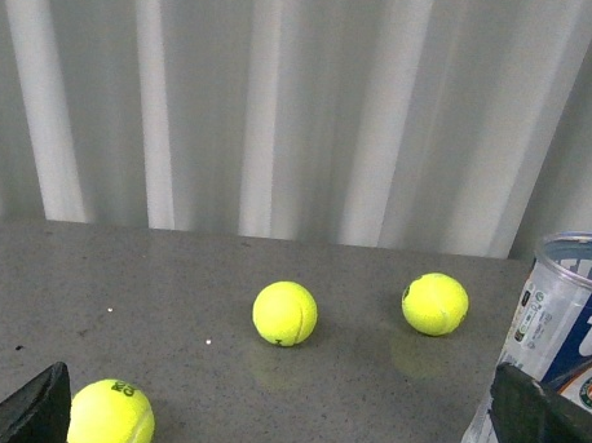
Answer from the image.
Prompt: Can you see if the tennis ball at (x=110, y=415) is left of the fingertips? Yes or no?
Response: Yes.

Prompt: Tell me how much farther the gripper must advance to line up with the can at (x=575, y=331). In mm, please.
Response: 170

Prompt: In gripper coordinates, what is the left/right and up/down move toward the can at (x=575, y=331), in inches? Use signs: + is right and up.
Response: 7.8, -4.3

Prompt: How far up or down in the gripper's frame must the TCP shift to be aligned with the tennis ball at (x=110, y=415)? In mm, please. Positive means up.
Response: -208

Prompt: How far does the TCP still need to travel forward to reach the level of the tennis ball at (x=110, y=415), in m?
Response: 0.200

